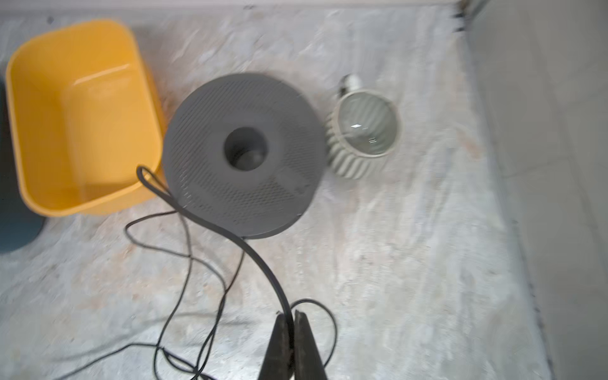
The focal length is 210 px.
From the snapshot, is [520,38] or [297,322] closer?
[297,322]

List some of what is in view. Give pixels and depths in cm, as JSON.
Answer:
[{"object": "ribbed cup", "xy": [363, 130], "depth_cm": 31.4}]

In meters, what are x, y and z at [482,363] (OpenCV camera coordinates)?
(0.251, 0.195, 0.281)

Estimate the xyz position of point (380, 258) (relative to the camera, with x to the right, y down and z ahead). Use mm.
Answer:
(125, 73, 305)

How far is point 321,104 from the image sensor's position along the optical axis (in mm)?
353

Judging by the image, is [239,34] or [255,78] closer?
[255,78]

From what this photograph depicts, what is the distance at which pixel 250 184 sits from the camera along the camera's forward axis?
0.254m

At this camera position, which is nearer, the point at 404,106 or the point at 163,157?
the point at 163,157

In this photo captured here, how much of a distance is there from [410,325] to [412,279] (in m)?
0.056

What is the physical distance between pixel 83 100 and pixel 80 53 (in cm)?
6.3

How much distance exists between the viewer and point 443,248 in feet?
1.017

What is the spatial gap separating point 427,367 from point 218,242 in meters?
0.320

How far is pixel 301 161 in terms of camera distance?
260 millimetres

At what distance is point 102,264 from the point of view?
295 mm

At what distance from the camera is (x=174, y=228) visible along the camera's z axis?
30.7 cm

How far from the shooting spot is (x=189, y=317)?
0.284 meters

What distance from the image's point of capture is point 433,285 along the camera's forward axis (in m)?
0.299

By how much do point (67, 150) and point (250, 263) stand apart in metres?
0.320
